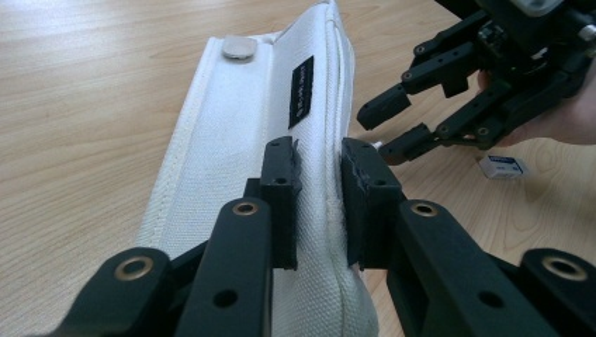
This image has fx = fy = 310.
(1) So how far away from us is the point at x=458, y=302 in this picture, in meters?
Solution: Approx. 0.049 m
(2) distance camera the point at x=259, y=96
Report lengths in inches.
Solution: Approx. 8.6 in
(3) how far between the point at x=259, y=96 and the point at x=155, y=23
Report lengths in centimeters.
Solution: Approx. 13.0 cm
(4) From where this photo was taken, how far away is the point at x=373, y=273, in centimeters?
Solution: Approx. 18.8 cm
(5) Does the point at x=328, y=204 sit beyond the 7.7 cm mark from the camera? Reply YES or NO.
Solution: YES
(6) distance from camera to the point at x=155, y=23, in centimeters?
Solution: Approx. 26.3 cm
